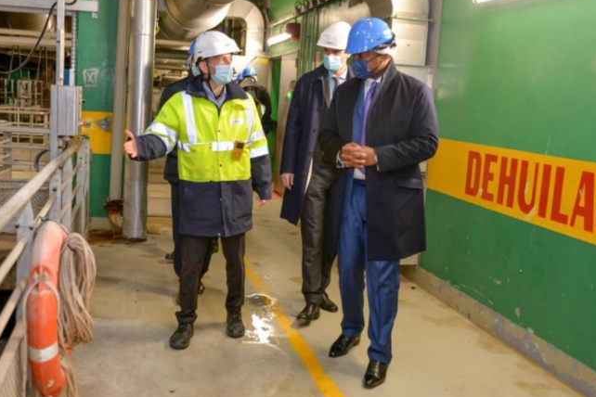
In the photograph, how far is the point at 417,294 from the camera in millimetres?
5408

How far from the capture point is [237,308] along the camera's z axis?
4154 mm

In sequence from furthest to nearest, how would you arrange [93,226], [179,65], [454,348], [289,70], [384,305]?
[179,65]
[289,70]
[93,226]
[454,348]
[384,305]

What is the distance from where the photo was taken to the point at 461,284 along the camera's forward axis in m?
4.98

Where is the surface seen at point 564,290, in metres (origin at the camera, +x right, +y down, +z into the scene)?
(1.59, 0.55, 3.85)

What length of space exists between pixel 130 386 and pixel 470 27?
11.7 feet

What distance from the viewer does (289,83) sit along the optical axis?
9.96 m

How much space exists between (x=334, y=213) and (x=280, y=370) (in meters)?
1.01

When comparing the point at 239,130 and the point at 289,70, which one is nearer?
the point at 239,130

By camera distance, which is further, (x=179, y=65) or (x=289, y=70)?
(x=179, y=65)

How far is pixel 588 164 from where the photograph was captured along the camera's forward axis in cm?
366

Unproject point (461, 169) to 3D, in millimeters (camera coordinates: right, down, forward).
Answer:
(1284, -229, 5041)

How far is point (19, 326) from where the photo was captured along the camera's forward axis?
235 cm

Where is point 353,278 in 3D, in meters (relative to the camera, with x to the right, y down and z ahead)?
(0.32, 0.47, 3.74)

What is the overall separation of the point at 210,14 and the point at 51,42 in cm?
229

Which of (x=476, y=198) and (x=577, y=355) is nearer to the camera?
(x=577, y=355)

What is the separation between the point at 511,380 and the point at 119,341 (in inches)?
93.4

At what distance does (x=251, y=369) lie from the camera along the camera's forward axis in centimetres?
366

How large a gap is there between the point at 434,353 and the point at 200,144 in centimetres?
198

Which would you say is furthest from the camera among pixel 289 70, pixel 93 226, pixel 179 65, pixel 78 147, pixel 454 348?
pixel 179 65

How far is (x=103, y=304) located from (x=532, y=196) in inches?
120

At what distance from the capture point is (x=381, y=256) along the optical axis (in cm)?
343

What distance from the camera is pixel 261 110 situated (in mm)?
8058
